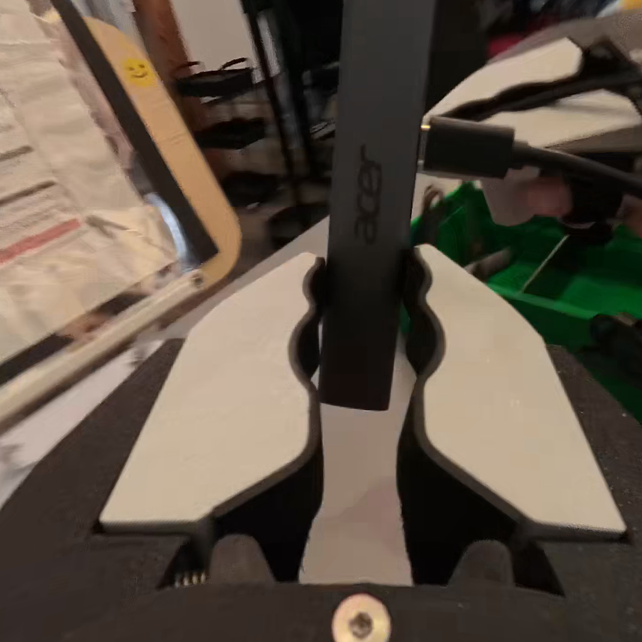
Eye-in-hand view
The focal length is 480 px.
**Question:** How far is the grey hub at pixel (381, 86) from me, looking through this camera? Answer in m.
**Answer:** 0.108 metres.

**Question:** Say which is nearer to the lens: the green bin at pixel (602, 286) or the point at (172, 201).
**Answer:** The point at (172, 201).

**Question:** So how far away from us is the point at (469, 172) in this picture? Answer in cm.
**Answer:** 15.7 centimetres.

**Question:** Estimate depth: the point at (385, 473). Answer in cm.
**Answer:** 39.5 centimetres.

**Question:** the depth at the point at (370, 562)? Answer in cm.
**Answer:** 34.4 centimetres.

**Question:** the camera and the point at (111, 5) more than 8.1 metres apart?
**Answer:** No.

